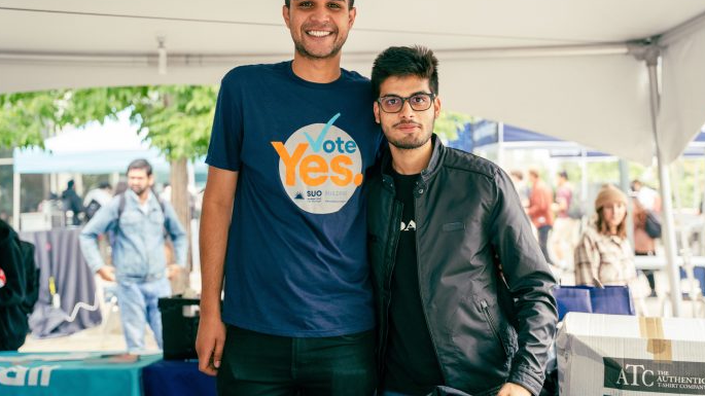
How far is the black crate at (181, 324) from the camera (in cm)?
314.3
